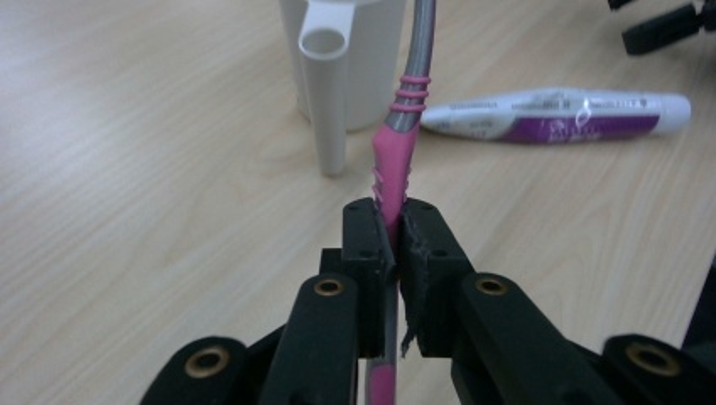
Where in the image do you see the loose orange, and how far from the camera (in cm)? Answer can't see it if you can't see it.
can't see it
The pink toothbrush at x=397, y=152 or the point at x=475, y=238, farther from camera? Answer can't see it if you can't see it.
the point at x=475, y=238
